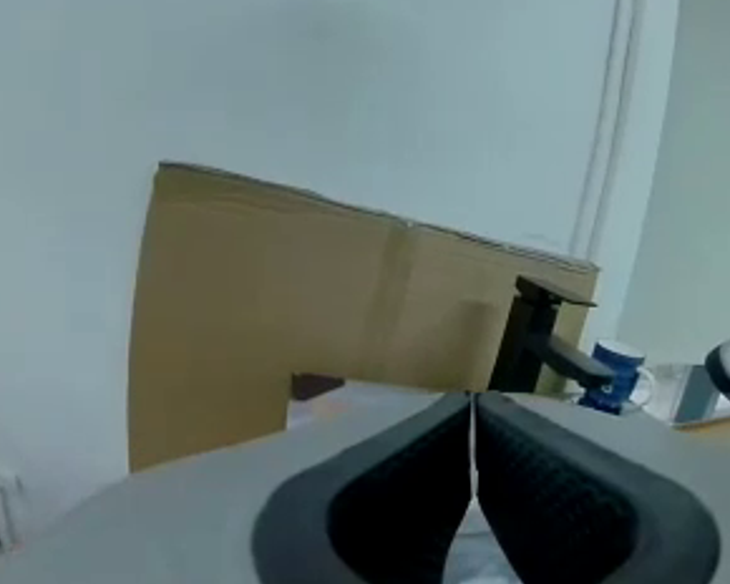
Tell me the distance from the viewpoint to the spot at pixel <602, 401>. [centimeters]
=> 47 cm
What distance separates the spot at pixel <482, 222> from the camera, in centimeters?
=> 50 cm
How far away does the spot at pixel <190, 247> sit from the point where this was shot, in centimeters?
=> 45 cm
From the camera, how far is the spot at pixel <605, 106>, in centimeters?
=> 47 cm
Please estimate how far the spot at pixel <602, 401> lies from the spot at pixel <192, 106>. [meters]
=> 0.66 m
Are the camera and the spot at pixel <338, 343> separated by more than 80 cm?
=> no
